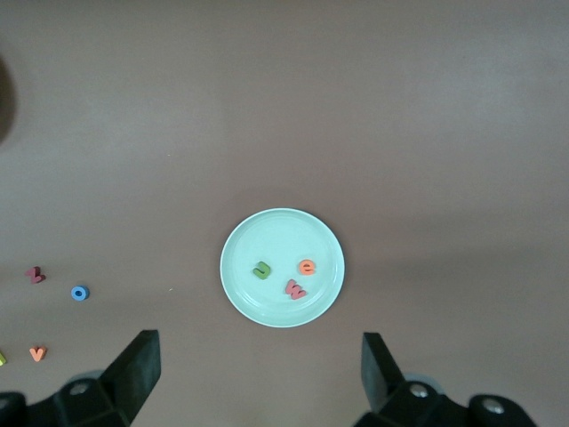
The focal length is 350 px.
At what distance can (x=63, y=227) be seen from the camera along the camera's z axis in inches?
22.09

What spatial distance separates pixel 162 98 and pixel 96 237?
251 millimetres

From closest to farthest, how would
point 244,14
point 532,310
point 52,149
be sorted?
point 244,14 → point 52,149 → point 532,310

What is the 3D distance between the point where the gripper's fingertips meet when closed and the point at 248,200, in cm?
40.0

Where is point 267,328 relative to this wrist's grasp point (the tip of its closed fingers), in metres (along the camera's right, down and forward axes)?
(-0.023, 0.135, 0.424)

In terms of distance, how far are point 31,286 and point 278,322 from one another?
42.3cm

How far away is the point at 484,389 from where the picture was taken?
60.3 centimetres

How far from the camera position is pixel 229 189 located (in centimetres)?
54.9

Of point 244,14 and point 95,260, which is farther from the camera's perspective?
point 95,260

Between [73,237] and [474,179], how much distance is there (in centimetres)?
65.9

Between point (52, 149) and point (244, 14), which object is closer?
point (244, 14)

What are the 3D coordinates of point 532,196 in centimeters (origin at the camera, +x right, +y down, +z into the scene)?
(39.5, -3.0, 54.9)

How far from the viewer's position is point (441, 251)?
0.564 meters

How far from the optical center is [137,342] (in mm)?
134

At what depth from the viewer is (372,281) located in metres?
0.573

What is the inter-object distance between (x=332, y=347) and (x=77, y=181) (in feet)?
1.652

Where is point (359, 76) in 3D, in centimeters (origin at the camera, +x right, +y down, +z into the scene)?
(11.1, -21.0, 52.1)

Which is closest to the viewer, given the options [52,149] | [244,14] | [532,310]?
[244,14]

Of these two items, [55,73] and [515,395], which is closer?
[55,73]

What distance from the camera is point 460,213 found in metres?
0.554

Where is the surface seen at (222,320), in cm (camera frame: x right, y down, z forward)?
(-10.9, 18.1, 58.7)

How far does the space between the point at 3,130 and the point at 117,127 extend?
0.182 meters

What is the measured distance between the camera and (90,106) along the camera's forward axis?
529 mm

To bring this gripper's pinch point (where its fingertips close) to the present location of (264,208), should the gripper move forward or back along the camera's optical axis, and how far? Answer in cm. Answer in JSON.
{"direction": "forward", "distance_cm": 39.0}

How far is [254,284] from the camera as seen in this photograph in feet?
1.872

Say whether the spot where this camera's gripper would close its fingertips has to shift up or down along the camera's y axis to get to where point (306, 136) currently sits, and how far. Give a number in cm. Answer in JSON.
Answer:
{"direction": "up", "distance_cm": 18.2}

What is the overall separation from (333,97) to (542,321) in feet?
1.697
